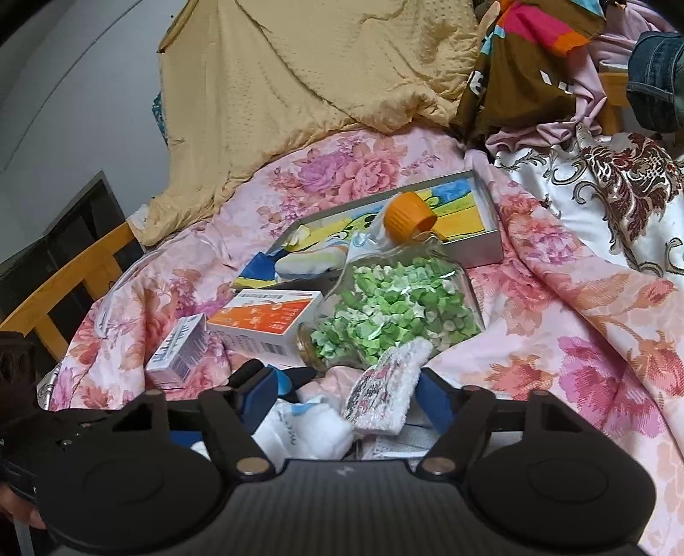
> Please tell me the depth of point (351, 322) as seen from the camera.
27.2 cm
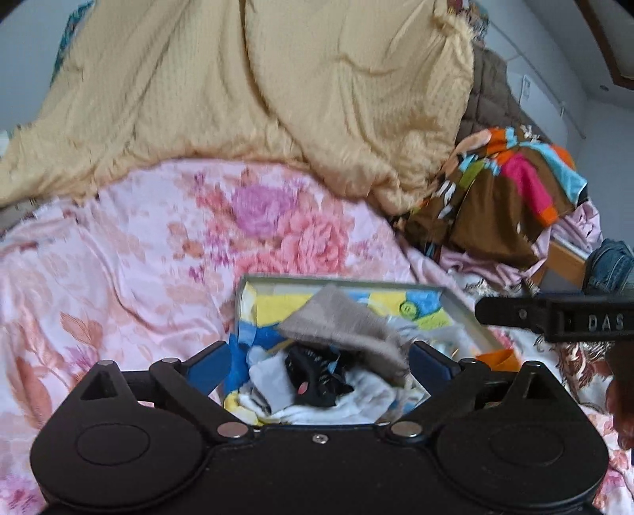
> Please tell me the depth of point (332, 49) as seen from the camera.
73.4 cm
